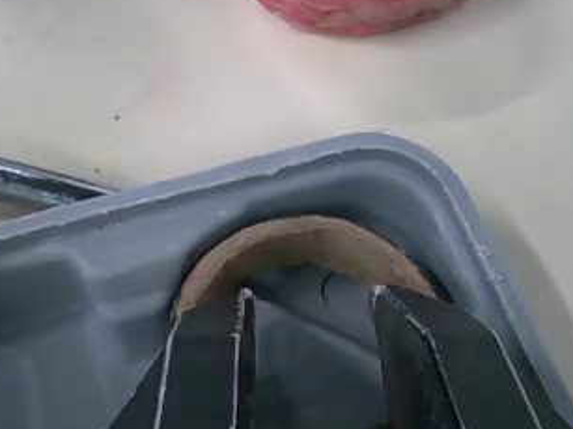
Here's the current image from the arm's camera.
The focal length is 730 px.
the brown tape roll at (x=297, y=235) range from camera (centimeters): 10.7
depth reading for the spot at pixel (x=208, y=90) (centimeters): 14.0
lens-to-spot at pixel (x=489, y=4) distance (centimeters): 15.2
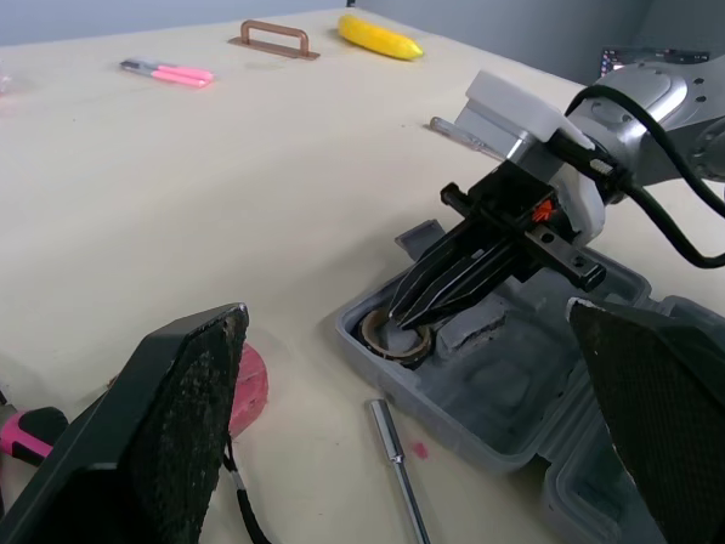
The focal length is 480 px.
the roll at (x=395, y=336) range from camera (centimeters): 25.7
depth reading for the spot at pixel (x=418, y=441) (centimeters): 22.3
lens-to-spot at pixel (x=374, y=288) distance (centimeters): 30.0
